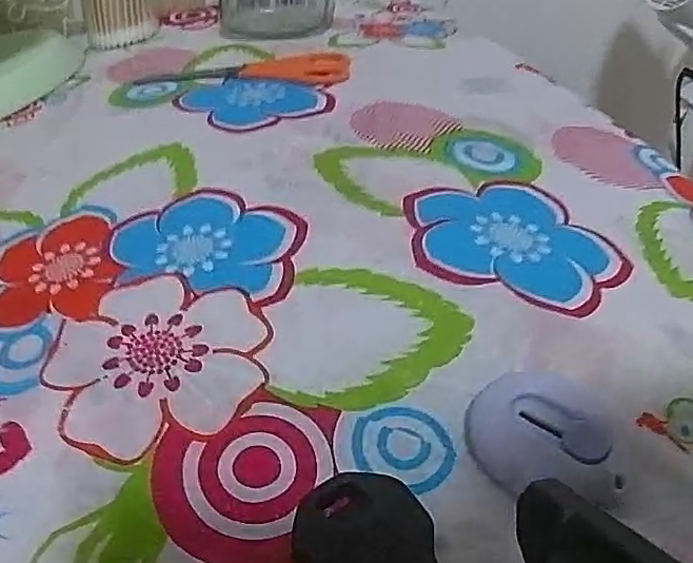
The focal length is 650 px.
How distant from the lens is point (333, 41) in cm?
41.6

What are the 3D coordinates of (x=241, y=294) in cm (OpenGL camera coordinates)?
(-3.3, -0.4, -20.6)

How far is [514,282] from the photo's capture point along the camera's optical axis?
212 mm

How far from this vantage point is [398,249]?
0.737 ft

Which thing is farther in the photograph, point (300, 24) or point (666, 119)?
point (666, 119)

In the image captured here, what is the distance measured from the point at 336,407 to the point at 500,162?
15.6cm

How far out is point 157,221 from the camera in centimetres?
24.3

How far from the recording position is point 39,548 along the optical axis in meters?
0.135

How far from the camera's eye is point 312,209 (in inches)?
9.67

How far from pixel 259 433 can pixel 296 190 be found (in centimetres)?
12.1

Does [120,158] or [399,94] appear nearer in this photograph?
[120,158]

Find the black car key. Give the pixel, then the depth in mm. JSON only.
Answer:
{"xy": [368, 541], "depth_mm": 134}

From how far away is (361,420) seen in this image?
0.543ft

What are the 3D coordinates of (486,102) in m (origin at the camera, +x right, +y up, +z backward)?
(0.072, 0.098, -0.335)

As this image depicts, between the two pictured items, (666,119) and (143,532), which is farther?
(666,119)

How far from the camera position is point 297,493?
0.485ft

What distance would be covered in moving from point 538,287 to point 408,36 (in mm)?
277

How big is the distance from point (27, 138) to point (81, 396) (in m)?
0.209
